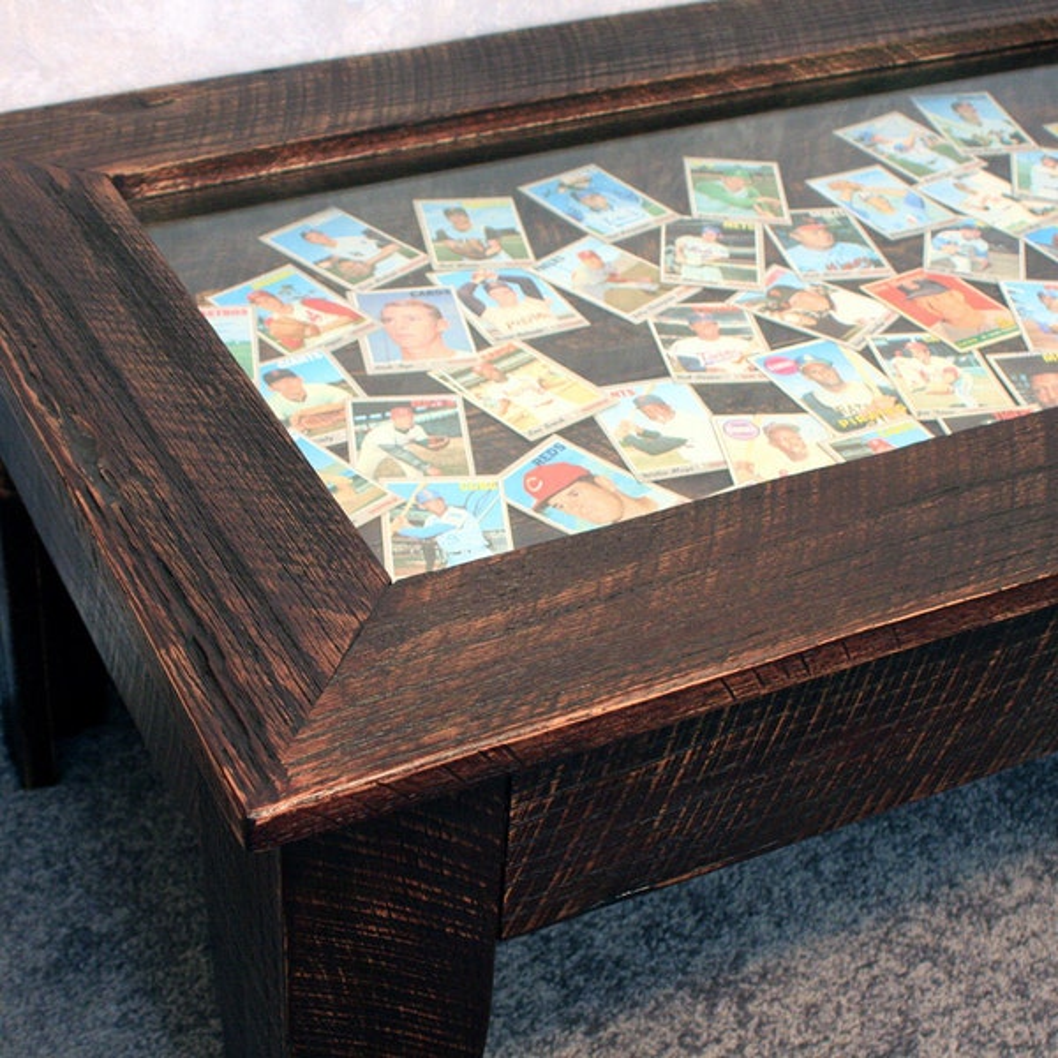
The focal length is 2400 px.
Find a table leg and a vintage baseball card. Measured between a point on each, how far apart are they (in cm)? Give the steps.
Table leg: at (362, 933), depth ≈ 115.0 cm
Vintage baseball card: at (579, 489), depth ≈ 122.0 cm
Difference in the image plane ≈ 23.9 cm
Depth difference = 122.0 − 115.0 = 7.0 cm
Total distance = √(difference in the image plane² + depth difference²) = √(23.9² + 7.0²) = 24.9 cm
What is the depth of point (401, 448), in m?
1.246
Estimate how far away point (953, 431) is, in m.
1.269
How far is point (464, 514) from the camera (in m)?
1.201
